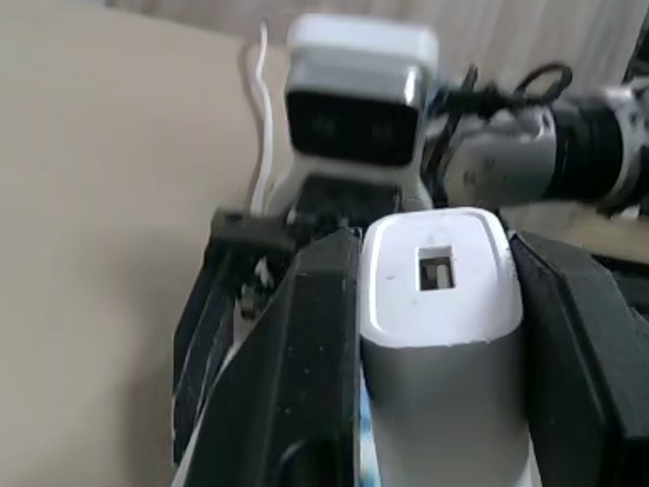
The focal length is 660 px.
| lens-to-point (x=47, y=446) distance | 19.4 cm |
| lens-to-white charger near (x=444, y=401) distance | 8.6 cm |
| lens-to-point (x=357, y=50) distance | 18.7 cm |
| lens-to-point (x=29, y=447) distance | 19.2 cm |
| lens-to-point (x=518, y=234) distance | 9.6 cm |
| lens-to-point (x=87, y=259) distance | 27.7 cm |
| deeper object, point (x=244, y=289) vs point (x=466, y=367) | point (x=244, y=289) |
